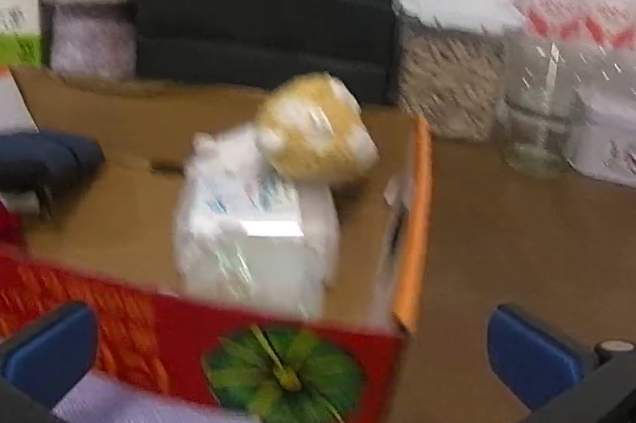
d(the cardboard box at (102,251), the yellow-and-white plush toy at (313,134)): 14.8 centimeters.
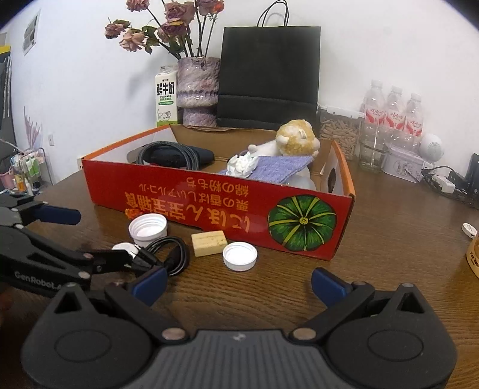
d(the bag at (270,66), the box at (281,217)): 44.3 centimeters.
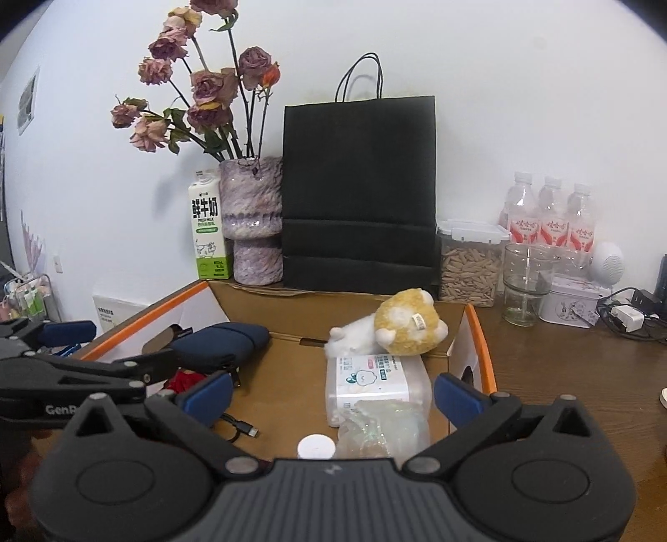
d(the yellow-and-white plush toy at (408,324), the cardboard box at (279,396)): 14.6 centimeters.
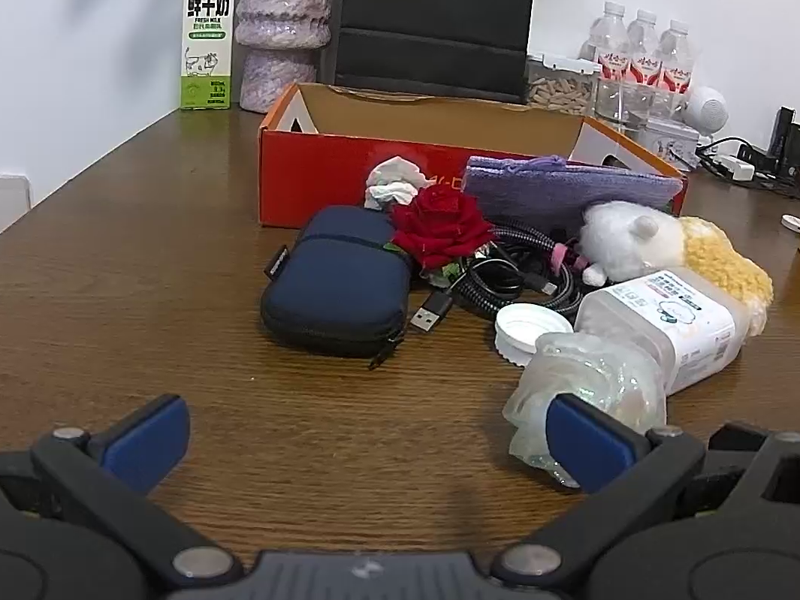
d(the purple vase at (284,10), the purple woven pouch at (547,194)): 49.9 centimeters.
